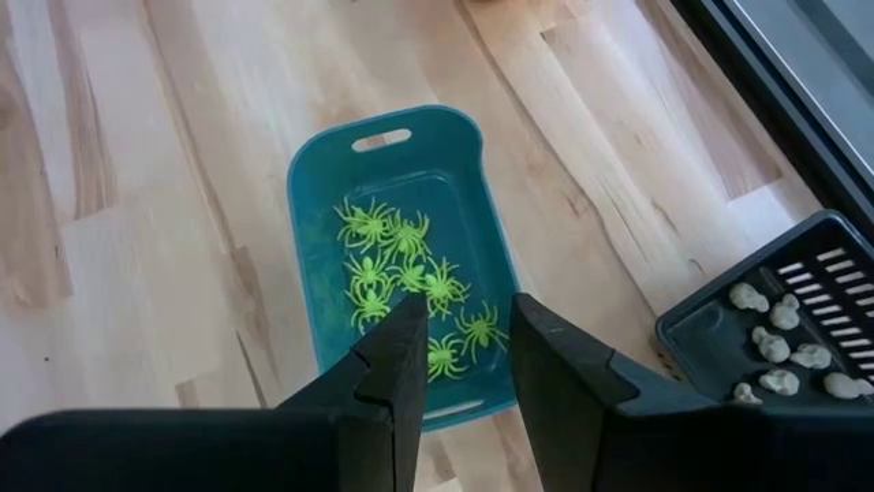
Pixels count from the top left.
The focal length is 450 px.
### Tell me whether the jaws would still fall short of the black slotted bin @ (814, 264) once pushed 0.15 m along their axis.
no

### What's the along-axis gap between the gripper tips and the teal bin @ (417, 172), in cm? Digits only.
18.0

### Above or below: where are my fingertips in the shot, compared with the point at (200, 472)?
above

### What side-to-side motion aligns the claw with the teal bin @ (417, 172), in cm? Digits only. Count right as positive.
-2.2

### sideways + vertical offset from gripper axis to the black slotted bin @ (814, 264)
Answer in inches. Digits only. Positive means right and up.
(7.6, -1.5)

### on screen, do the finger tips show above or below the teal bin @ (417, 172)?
below

